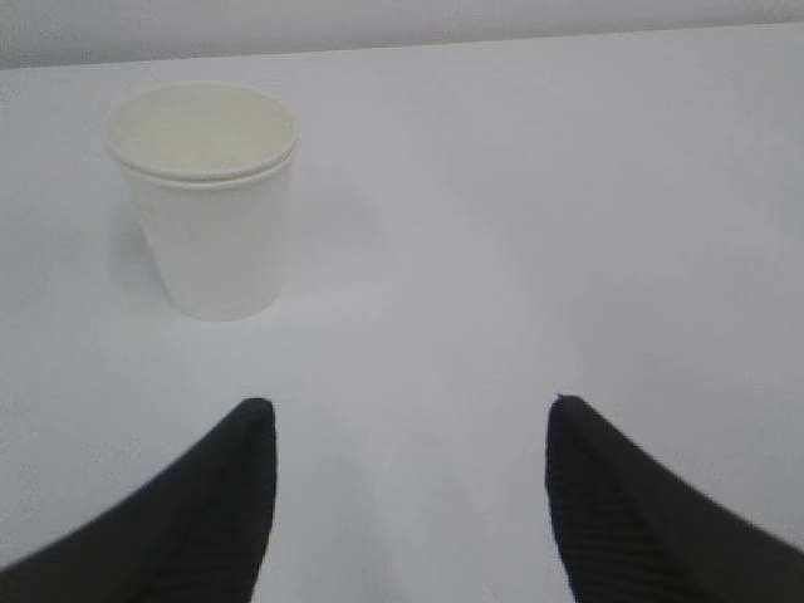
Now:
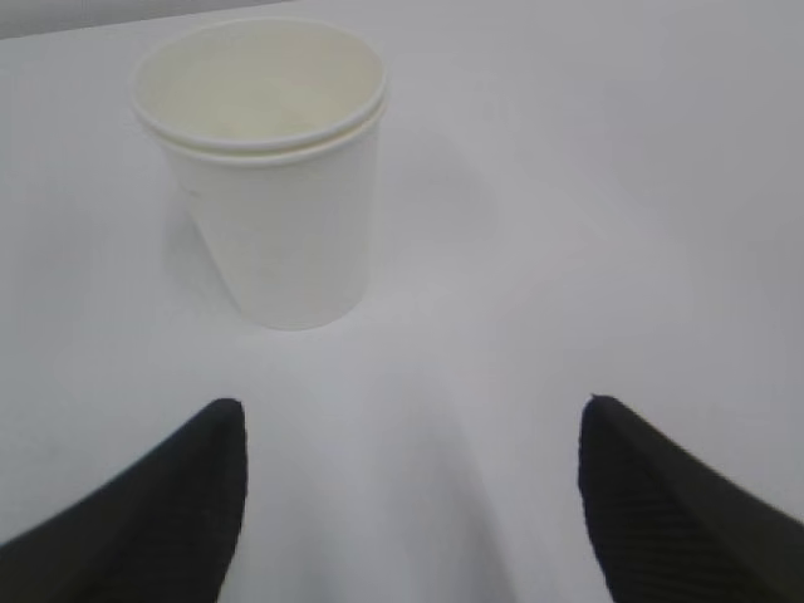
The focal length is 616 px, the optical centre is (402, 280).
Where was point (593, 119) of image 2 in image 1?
[471, 168]
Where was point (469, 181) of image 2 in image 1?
[368, 211]
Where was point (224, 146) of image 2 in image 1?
[175, 174]
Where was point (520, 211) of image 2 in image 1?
[407, 237]
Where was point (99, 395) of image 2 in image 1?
[54, 367]
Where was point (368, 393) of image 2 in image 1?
[277, 370]
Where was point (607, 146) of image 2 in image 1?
[479, 189]
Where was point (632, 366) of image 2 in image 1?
[478, 353]
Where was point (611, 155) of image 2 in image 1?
[481, 196]
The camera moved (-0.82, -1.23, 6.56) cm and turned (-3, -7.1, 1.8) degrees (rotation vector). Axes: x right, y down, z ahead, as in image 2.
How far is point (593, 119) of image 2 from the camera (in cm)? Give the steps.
Match in image 1: (471, 168)
Lens distortion: small
Without the rotation = (471, 168) rotated by (3, 7.1, -1.8) degrees = (547, 128)
Parallax in x = 547 - 593 = -46 px
Pixels from centre = 547 - 402 = 145 px
Depth = (focal length · move right - pixels from centre · move ahead) / parallax = (616 · (-0.82) - 145 · 6.56) / (-46) = (-505.12 - 951.2) / (-46) = -1456.32 / (-46) = 31.7 cm
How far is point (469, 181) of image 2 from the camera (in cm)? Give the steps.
Match in image 1: (368, 211)
Lens distortion: small
Without the rotation = (368, 211) rotated by (3, 7.1, -1.8) degrees = (442, 178)
Parallax in x = 442 - 469 = -27 px
Pixels from centre = 442 - 402 = 40 px
Depth = (focal length · move right - pixels from centre · move ahead) / parallax = (616 · (-0.82) - 40 · 6.56) / (-27) = (-505.12 - 262.4) / (-27) = -767.52 / (-27) = 28.4 cm
